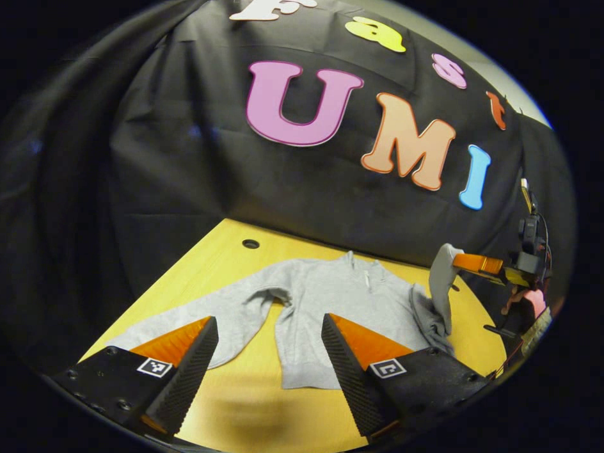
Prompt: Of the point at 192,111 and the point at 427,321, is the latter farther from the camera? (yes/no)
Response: No

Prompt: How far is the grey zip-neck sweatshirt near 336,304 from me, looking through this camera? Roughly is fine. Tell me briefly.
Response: The grey zip-neck sweatshirt near 336,304 sits about 16 inches away.

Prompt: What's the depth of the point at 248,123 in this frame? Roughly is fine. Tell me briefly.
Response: Its depth is about 21 inches.

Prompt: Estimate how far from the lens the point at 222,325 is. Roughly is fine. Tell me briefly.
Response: It's about 11 inches away.

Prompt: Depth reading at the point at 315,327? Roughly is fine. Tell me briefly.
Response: Roughly 13 inches.

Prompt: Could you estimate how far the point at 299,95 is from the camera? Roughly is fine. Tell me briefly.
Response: Around 19 inches.

